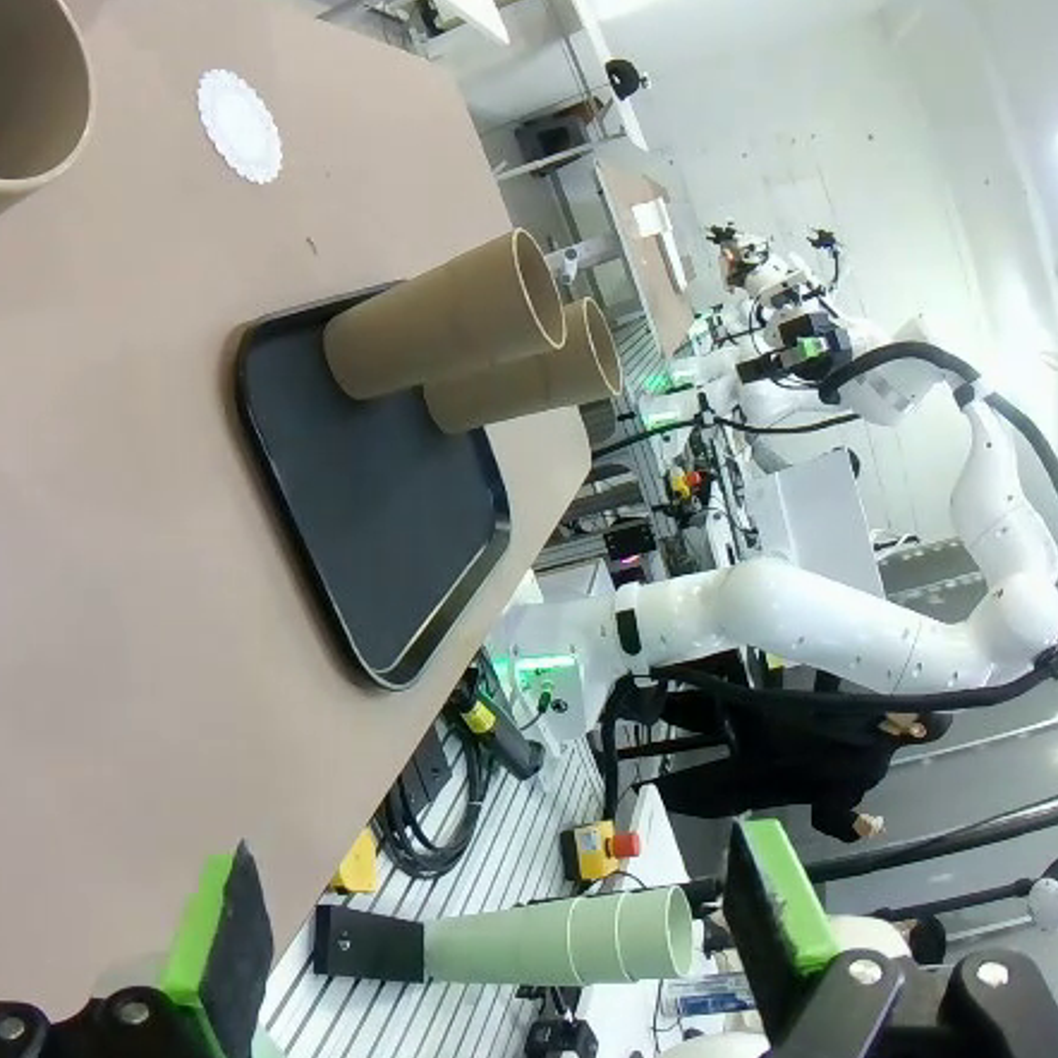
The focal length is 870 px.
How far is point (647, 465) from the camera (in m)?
2.441
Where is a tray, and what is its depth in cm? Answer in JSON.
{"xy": [396, 506], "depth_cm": 64.7}
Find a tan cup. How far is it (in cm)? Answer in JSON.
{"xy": [487, 309], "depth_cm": 54.2}
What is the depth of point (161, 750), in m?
0.384
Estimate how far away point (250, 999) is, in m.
0.111
